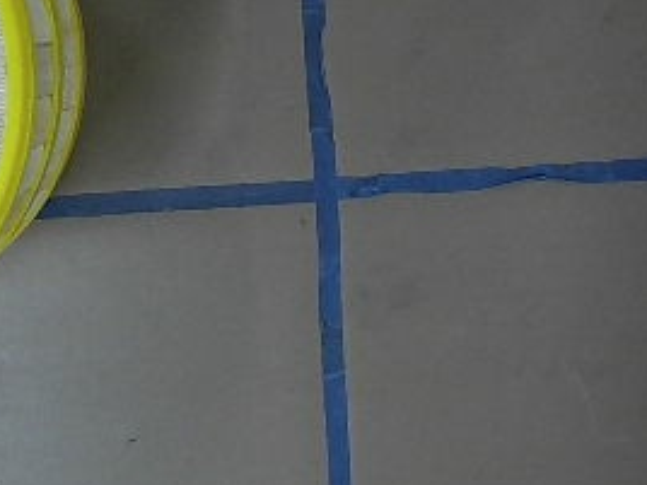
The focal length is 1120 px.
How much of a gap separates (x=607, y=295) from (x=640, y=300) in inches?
0.60

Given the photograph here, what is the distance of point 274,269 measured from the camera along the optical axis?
19.57 inches

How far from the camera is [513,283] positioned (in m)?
0.504

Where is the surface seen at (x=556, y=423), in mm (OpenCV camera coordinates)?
(105, 82, 517)

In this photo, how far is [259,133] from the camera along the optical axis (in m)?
0.486

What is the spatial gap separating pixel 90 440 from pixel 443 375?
162 millimetres

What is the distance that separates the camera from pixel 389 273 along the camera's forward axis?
0.500 meters

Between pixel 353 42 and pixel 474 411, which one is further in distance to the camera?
pixel 474 411

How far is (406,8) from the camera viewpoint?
480 millimetres

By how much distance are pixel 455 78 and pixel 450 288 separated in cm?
9.3

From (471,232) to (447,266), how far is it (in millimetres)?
18

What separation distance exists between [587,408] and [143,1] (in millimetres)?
268

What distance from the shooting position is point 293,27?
18.84 inches

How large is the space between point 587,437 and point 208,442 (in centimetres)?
17.2

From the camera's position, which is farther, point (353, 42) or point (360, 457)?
point (360, 457)

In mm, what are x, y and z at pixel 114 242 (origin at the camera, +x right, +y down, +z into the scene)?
(-92, 0, 491)

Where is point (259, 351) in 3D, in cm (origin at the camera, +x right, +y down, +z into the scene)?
(-2.9, 4.9, 50.4)

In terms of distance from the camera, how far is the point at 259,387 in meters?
0.507

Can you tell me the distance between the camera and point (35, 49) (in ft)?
1.190

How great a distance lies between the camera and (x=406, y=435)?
1.687ft
